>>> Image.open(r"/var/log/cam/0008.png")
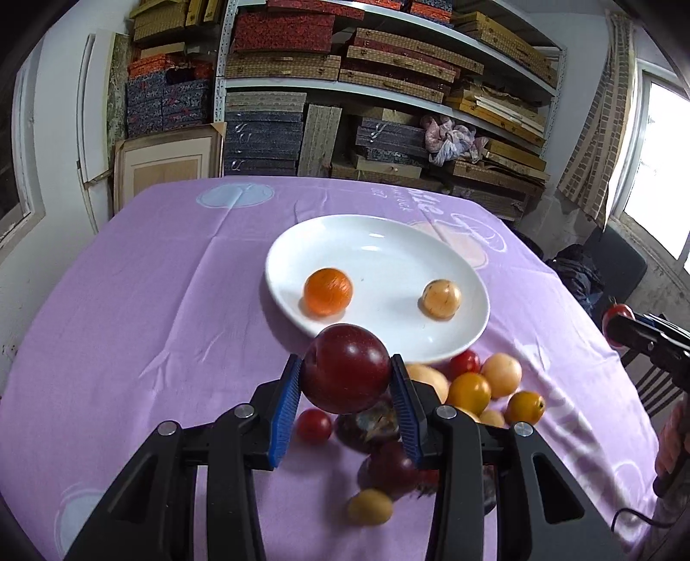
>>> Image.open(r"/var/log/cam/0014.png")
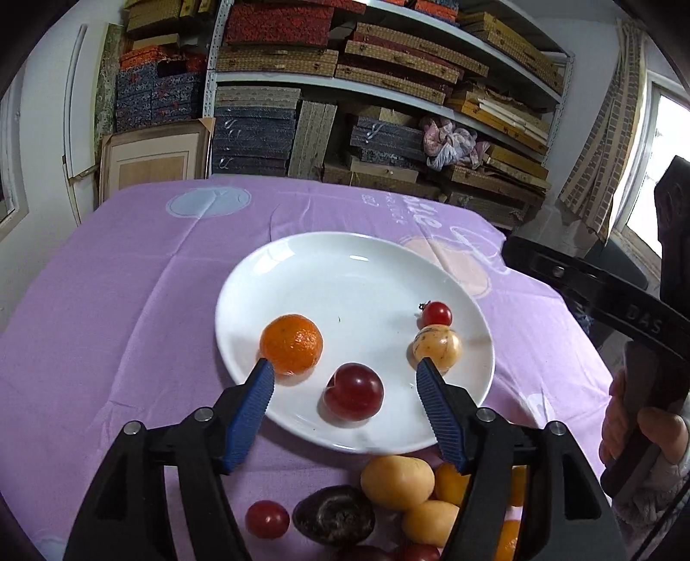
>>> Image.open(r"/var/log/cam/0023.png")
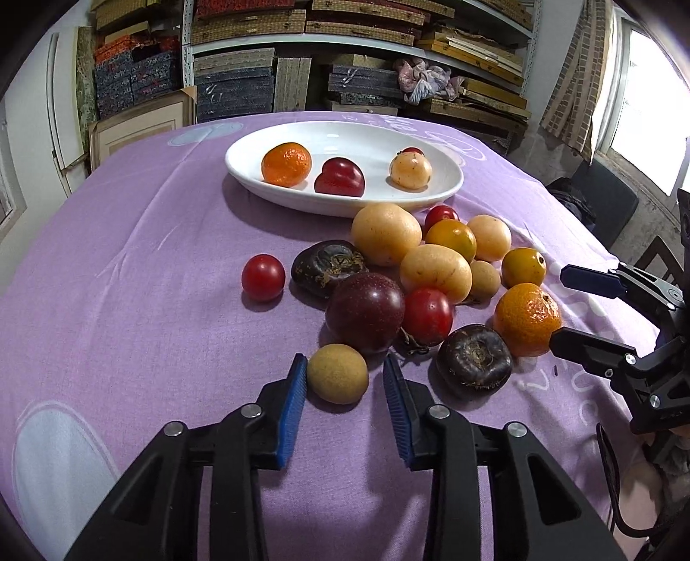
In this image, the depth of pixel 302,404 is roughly 108 mm.
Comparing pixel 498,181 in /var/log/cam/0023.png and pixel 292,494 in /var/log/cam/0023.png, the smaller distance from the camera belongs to pixel 292,494 in /var/log/cam/0023.png.
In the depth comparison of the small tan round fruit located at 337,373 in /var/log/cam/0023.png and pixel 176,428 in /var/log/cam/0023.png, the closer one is pixel 176,428 in /var/log/cam/0023.png.
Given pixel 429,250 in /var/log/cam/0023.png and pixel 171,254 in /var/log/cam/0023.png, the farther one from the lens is pixel 171,254 in /var/log/cam/0023.png.
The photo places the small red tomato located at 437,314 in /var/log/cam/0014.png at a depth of 252 mm.
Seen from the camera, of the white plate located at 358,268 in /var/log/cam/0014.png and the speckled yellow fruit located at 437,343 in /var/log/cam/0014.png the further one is the white plate.
